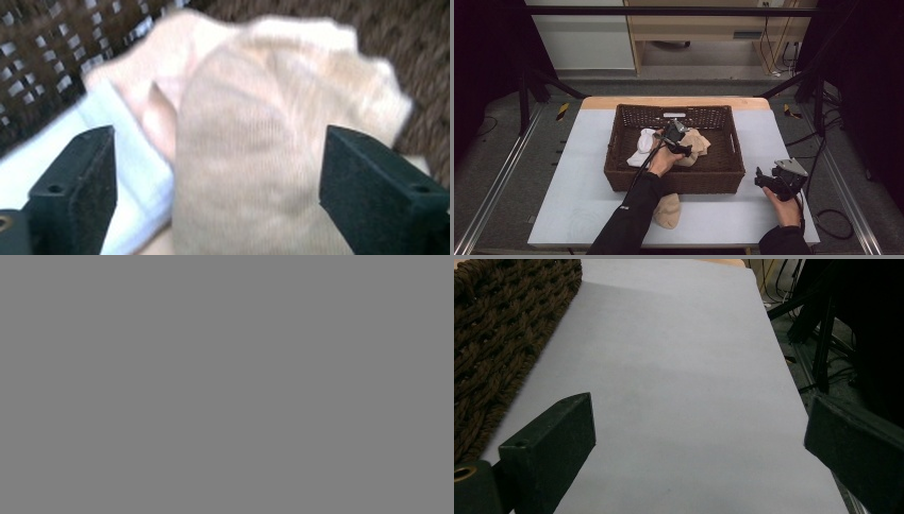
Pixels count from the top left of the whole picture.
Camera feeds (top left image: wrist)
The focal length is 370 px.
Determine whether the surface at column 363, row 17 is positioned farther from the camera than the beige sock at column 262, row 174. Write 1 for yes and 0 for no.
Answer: 1
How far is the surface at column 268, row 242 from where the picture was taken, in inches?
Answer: 4.7 in
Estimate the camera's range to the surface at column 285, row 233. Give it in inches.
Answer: 4.7 in
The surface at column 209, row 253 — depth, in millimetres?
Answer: 120 mm
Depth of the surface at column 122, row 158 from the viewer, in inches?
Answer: 5.6 in
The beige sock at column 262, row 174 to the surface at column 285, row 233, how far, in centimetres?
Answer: 2.0 cm
